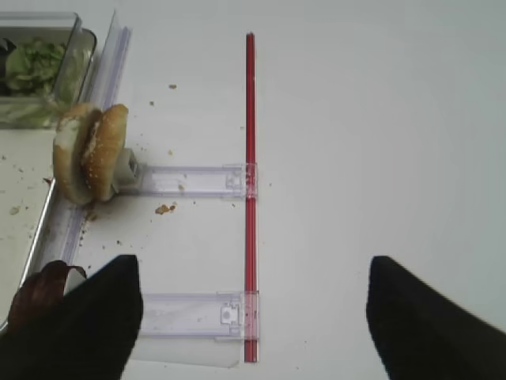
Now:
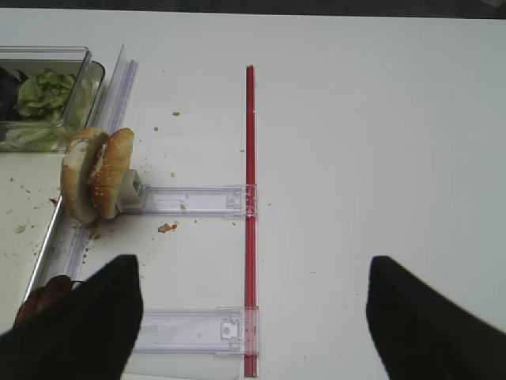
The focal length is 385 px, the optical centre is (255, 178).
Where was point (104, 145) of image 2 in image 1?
[97, 123]
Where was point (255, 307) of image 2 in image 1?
[256, 291]
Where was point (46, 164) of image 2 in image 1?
[38, 141]
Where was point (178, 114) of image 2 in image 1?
[175, 87]
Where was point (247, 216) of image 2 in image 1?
[248, 197]
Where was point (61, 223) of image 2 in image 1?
[56, 204]
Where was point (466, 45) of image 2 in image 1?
[481, 12]
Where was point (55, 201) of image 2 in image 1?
[49, 181]
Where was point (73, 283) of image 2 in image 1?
[69, 268]
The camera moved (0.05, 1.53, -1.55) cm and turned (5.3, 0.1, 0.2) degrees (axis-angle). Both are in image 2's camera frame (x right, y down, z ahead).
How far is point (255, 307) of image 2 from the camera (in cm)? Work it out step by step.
Same point in image 1: (256, 291)
Lens distortion: small
Corrected for the turn = (256, 291) rotated by (-5.3, -0.1, -0.2) degrees = (256, 331)
Parallax in y = 331 - 307 = 24 px
Pixels from centre = 331 - 178 = 153 px
Depth = (focal length * move down - pixels from centre * move ahead) / parallax = (385 * 1.53 - 153 * (-1.55)) / 24 = (589.05 - (-237.15)) / 24 = 826.2 / 24 = 34.4 cm
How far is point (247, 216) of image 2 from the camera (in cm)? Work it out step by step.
Same point in image 1: (248, 197)
Lens distortion: small
Corrected for the turn = (248, 197) rotated by (-5.3, -0.1, -0.2) degrees = (247, 233)
Parallax in y = 233 - 216 = 17 px
Pixels from centre = 233 - 178 = 55 px
Depth = (focal length * move down - pixels from centre * move ahead) / parallax = (385 * 1.53 - 55 * (-1.55)) / 17 = (589.05 - (-85.25)) / 17 = 674.3 / 17 = 39.7 cm
